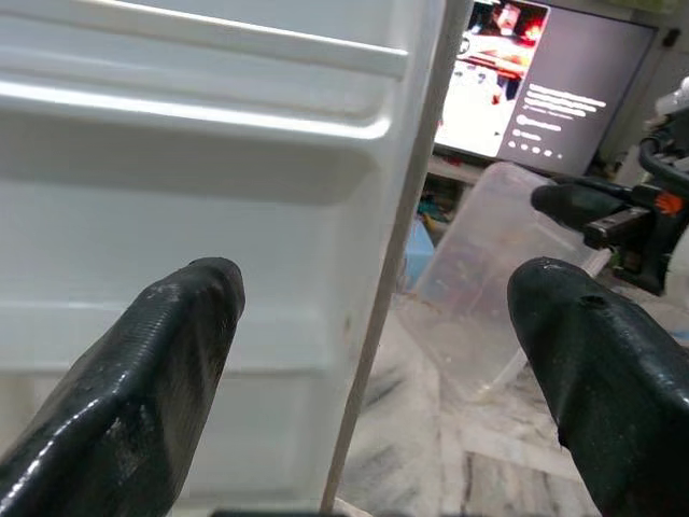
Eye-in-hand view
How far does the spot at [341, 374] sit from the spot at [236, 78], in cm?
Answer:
25.1 cm
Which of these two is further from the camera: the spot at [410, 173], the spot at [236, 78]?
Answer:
the spot at [410, 173]
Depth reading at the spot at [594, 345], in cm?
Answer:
7.3 cm
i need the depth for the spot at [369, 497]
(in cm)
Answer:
93.3 cm
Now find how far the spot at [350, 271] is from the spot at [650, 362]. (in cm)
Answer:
29.1 cm
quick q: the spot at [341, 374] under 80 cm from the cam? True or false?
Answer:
true
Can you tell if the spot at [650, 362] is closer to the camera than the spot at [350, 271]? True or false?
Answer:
true
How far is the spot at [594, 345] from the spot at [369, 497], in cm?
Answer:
99.2 cm
